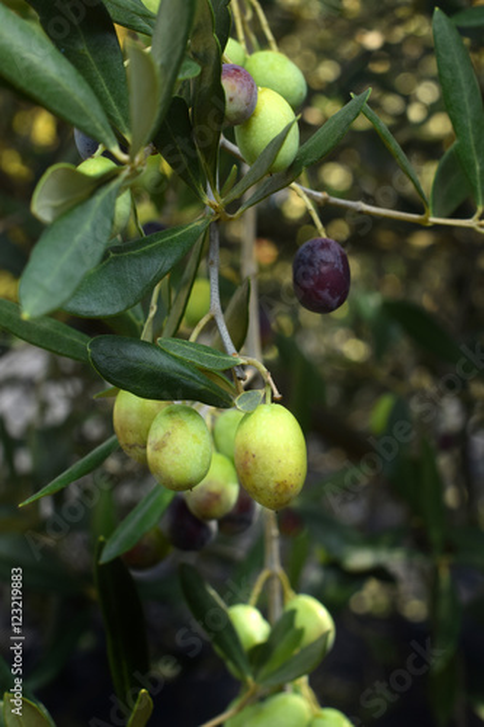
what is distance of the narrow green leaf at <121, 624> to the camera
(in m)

0.332

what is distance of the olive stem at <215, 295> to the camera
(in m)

0.264

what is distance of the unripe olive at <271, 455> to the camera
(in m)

0.250

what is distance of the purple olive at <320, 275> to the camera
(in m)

0.283

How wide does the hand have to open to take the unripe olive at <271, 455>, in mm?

15

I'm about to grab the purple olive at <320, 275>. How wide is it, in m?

0.014

